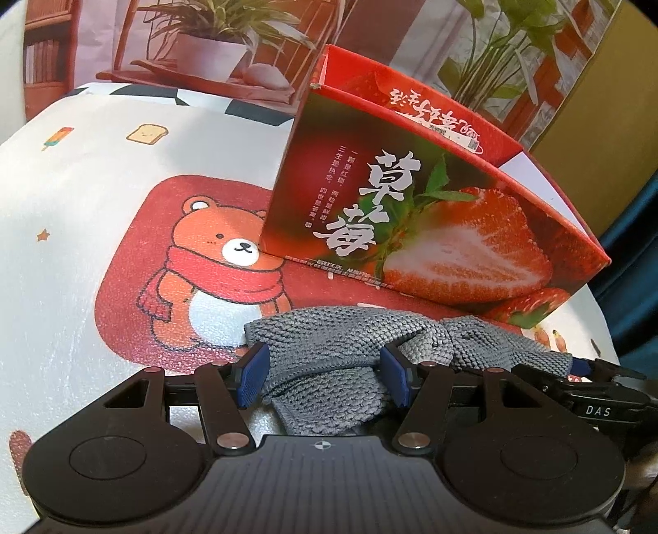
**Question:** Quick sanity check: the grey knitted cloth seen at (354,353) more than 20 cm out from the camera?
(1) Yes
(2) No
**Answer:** (2) No

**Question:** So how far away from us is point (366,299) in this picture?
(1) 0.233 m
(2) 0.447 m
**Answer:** (1) 0.233 m

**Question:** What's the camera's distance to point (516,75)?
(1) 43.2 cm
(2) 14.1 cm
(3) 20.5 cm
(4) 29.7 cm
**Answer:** (1) 43.2 cm

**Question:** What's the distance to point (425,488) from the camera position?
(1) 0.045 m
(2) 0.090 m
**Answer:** (1) 0.045 m

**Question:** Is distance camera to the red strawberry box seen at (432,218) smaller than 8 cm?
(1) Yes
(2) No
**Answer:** (2) No

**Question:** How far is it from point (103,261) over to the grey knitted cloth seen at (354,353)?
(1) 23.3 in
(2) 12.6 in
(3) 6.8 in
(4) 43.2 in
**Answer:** (3) 6.8 in

